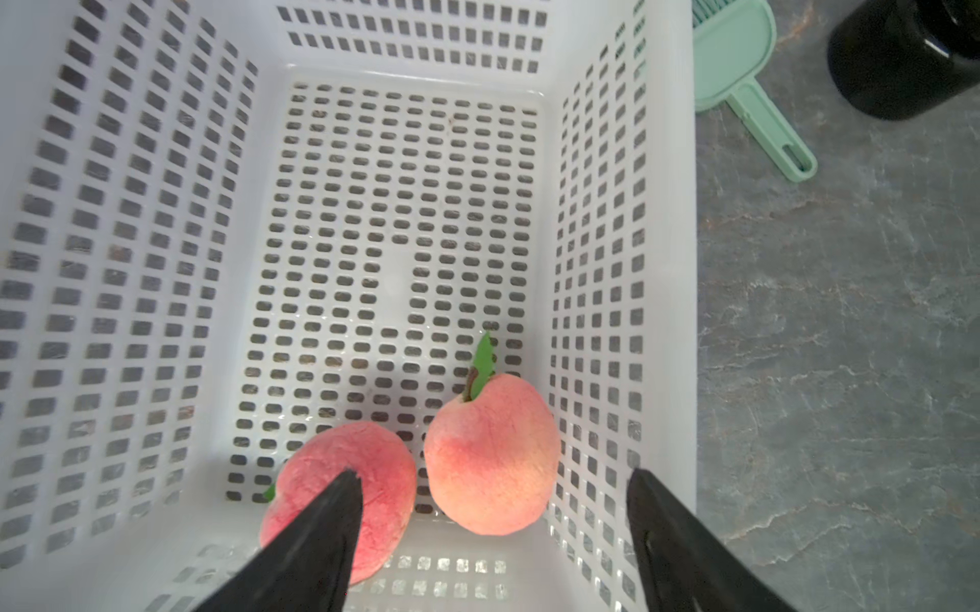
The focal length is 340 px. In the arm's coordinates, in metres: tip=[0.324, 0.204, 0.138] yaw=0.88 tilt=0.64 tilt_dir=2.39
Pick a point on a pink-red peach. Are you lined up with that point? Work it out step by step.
Pink-red peach: at (491, 438)
Going straight down, the gripper lands at: (488, 444)
Offset right in the image ≈ 0.002 m
Offset up in the image ≈ 0.002 m
Image right, in the arm's axes = (cos(yaw), sin(yaw)) = (cos(0.88), sin(0.88)) = (0.637, 0.771)
Image up, in the arm's axes = (-sin(yaw), cos(yaw)) = (-0.771, 0.637)
Move = offset right × image right + offset up × image up = 0.002 × (0.637, 0.771) + 0.002 × (-0.771, 0.637) = (0.000, 0.003) m
Target = tip + move = (0.324, 0.204) + (0.000, 0.003) = (0.324, 0.207) m
Distance to move = √(0.000² + 0.003²) = 0.003 m
Lined up (within 0.02 m)? 0.003 < 0.02, so yes
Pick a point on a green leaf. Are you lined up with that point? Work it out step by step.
Green leaf: at (481, 371)
Going straight down, the gripper lands at: (488, 444)
Offset right in the image ≈ -0.002 m
Offset up in the image ≈ 0.029 m
Image right, in the arm's axes = (cos(yaw), sin(yaw)) = (cos(0.88), sin(0.88)) = (0.637, 0.771)
Image up, in the arm's axes = (-sin(yaw), cos(yaw)) = (-0.771, 0.637)
Move = offset right × image right + offset up × image up = -0.002 × (0.637, 0.771) + 0.029 × (-0.771, 0.637) = (-0.024, 0.017) m
Target = tip + move = (0.324, 0.204) + (-0.024, 0.017) = (0.300, 0.221) m
Distance to move = √((-0.024)² + 0.017²) = 0.029 m
Lined up (within 0.02 m)? 0.029 ≥ 0.02, so no
